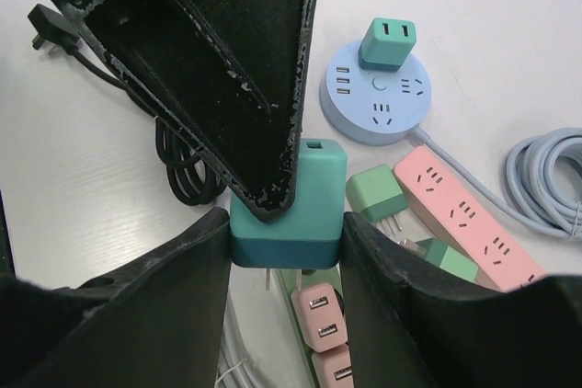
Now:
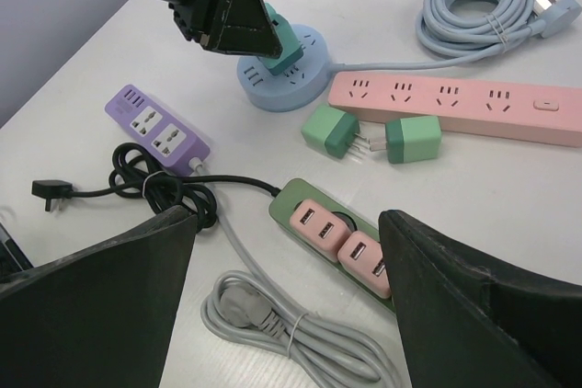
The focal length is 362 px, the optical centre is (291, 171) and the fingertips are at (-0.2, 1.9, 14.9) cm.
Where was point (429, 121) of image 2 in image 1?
[470, 267]
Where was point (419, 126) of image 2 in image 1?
[459, 265]
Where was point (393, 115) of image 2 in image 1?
[441, 231]
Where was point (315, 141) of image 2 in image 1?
[357, 197]
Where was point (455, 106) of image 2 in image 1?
[496, 265]
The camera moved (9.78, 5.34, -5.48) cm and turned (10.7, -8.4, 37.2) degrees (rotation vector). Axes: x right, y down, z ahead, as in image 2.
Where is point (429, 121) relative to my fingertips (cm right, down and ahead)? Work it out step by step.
Same point in image 1: (470, 267)
Lens distortion: small
With the camera's turn undone = (470, 267) rotated by (-10.7, 8.4, -37.2) degrees = (596, 184)
Shift in x = 596 − 429 = 167 px
Pixels from centre = 596 − 291 = 305 px
Depth = (focal length × move right − pixels from centre × move ahead) / shift = (362 × 9.78 − 305 × (-5.48)) / 167 = (3540.36 − (-1671.4)) / 167 = 5211.76 / 167 = 31.2 cm
Right of the camera = (x − centre x) × depth / focal length = (429 − 291) × 31.2 / 362 = 11.9 cm
Down from the camera = (y − centre y) × depth / focal length = (121 − 171) × 31.2 / 362 = -4.3 cm
Offset = (right, down, depth) − fingertips = (11.9, -4.3, 31.2) − (-0.2, 1.9, 14.9) = (12.1, -6.2, 16.3) cm
Is that point where the fingertips would close? no
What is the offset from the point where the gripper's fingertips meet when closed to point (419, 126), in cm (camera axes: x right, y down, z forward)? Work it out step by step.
Same point in image 1: (459, 265)
Lens distortion: small
With the camera's turn undone = (459, 265) rotated by (-10.7, 8.4, -37.2) degrees = (583, 190)
Shift in x = 583 − 419 = 164 px
Pixels from centre = 583 − 291 = 292 px
Depth = (focal length × move right − pixels from centre × move ahead) / shift = (362 × 9.78 − 292 × (-5.48)) / 164 = (3540.36 − (-1600.16)) / 164 = 5140.52 / 164 = 31.3 cm
Right of the camera = (x − centre x) × depth / focal length = (419 − 291) × 31.3 / 362 = 11.1 cm
Down from the camera = (y − centre y) × depth / focal length = (126 − 171) × 31.3 / 362 = -3.9 cm
Offset = (right, down, depth) − fingertips = (11.1, -3.9, 31.3) − (-0.2, 1.9, 14.9) = (11.3, -5.8, 16.4) cm
Is that point where the fingertips would close? no
